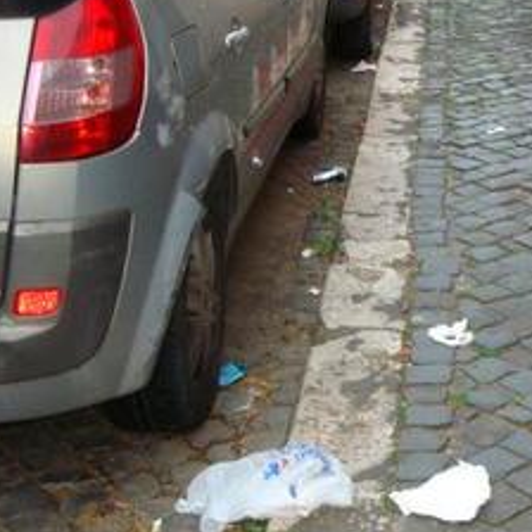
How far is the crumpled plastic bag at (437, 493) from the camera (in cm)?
332.2
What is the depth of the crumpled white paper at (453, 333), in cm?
428.1
